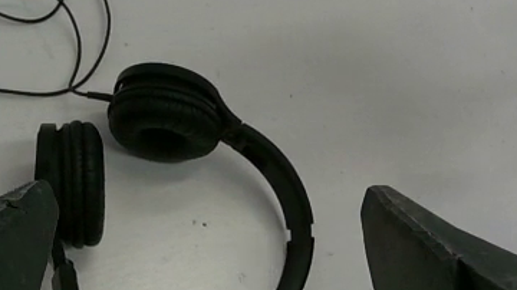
Should the camera swing left or right to bring the round earcup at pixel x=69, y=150 toward the centre of the view?
A) right
B) left
Answer:
B
If you covered the half of the photo that doesn't show the round earcup, which half would stay visible, right or left?
A) left
B) right
Answer:
A
